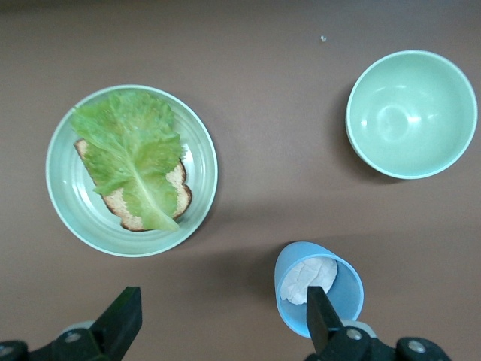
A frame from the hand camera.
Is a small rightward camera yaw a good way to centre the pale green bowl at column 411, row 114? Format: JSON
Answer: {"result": "yes"}
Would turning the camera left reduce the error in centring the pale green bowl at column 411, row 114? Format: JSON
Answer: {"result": "no"}
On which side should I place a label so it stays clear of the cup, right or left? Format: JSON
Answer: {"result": "left"}
